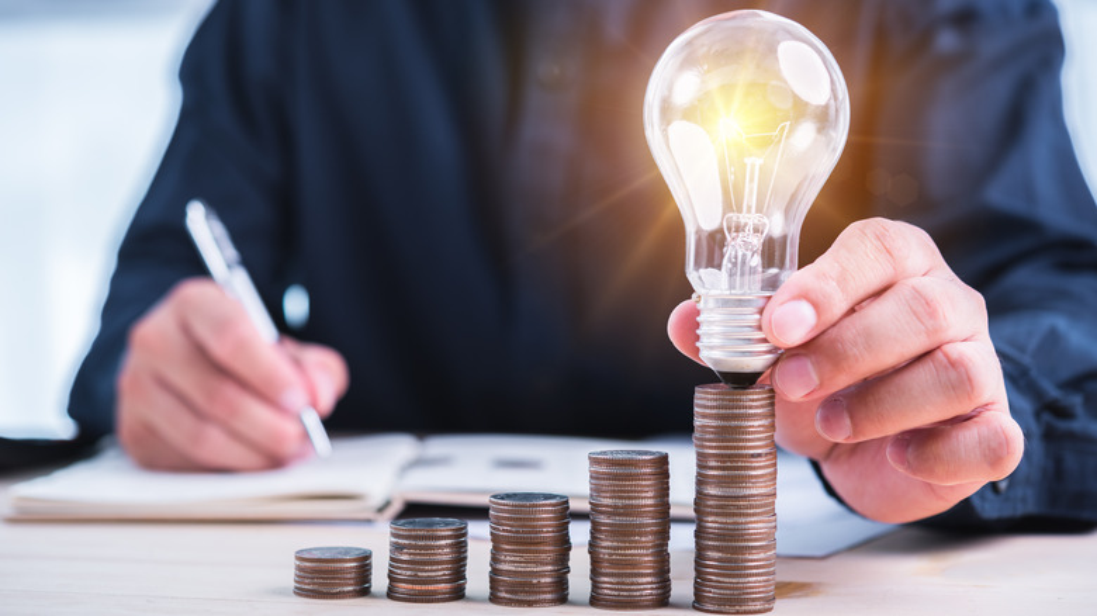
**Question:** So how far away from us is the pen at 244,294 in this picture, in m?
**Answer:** 0.704 m

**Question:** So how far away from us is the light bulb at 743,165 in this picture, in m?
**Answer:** 0.472 m

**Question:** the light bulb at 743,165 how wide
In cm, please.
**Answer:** 4.9 cm

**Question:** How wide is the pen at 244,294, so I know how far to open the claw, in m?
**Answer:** 0.009 m

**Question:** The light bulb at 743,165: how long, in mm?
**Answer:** 105 mm

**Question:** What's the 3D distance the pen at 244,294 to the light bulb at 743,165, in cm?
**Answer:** 29.9 cm

